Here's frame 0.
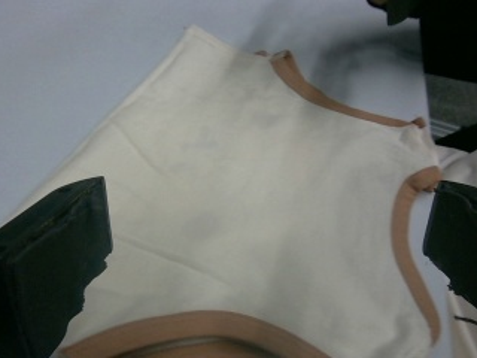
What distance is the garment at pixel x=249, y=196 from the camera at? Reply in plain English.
The camera's distance to the garment at pixel x=249, y=196 comes out to 21.2 cm.

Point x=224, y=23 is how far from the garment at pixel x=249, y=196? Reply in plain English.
From the garment at pixel x=249, y=196 to point x=224, y=23 it is 24.0 cm.

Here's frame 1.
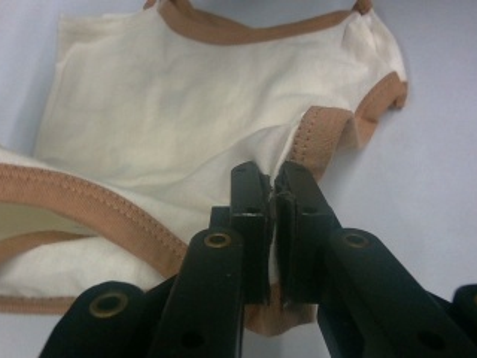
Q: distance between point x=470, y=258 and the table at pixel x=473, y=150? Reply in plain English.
A straight line from point x=470, y=258 to the table at pixel x=473, y=150 would be 4.9 cm long.

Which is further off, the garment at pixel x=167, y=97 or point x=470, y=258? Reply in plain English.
Between the garment at pixel x=167, y=97 and point x=470, y=258, the object deeper in the scene is the garment at pixel x=167, y=97.

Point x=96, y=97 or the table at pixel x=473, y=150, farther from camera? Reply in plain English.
Of point x=96, y=97 and the table at pixel x=473, y=150, the one farther from the camera is point x=96, y=97.

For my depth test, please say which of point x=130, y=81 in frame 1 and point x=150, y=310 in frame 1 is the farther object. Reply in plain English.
Of point x=130, y=81 in frame 1 and point x=150, y=310 in frame 1, the one farther from the camera is point x=130, y=81 in frame 1.

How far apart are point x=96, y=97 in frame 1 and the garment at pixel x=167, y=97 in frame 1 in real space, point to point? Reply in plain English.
Going straight from point x=96, y=97 in frame 1 to the garment at pixel x=167, y=97 in frame 1 covers 6.2 cm.

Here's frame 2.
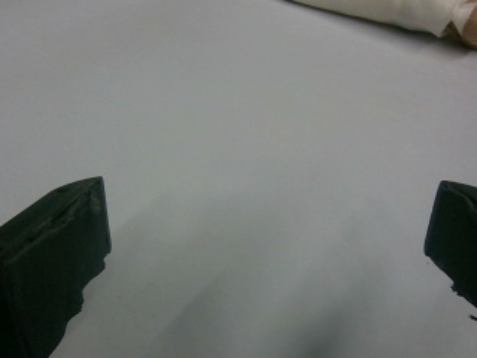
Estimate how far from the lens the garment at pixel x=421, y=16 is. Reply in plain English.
The garment at pixel x=421, y=16 has a depth from the camera of 24.5 cm.

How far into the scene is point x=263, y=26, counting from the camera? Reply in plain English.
From the viewpoint of this photo, point x=263, y=26 is 25.9 cm away.

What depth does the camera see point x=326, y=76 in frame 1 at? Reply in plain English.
The camera sees point x=326, y=76 in frame 1 at a depth of 17.9 cm.

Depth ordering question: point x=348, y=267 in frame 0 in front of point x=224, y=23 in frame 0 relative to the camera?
Yep

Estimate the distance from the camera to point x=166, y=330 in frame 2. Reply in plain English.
Point x=166, y=330 in frame 2 lies at roughly 11.8 cm from the camera.

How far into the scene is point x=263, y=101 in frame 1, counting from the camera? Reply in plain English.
As far as I can tell, point x=263, y=101 in frame 1 is 18.7 cm from the camera.

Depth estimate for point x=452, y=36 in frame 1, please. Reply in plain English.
The depth of point x=452, y=36 in frame 1 is 16.5 cm.

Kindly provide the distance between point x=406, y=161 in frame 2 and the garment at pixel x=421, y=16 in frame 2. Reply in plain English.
Point x=406, y=161 in frame 2 and the garment at pixel x=421, y=16 in frame 2 sit about 14.5 cm from each other.

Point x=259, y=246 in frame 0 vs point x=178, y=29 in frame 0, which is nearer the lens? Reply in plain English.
Between point x=259, y=246 in frame 0 and point x=178, y=29 in frame 0, the lens is nearest to point x=259, y=246 in frame 0.

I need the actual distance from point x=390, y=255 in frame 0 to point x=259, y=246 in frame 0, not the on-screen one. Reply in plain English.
Between point x=390, y=255 in frame 0 and point x=259, y=246 in frame 0, the distance is 7.9 cm.

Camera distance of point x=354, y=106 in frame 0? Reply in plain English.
Along the camera's viewing axis, point x=354, y=106 in frame 0 is 28.5 cm out.

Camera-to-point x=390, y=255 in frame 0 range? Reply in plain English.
Measured from the camera, point x=390, y=255 in frame 0 is 19.5 cm away.

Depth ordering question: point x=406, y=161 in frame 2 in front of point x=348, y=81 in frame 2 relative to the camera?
Yep

